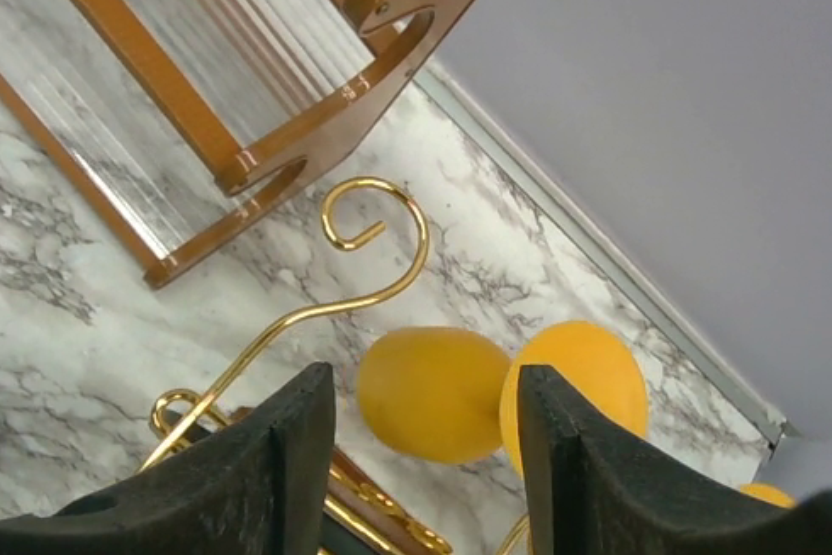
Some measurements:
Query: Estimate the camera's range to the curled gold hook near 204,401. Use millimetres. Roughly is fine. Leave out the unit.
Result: 231
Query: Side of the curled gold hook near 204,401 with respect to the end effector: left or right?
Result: left
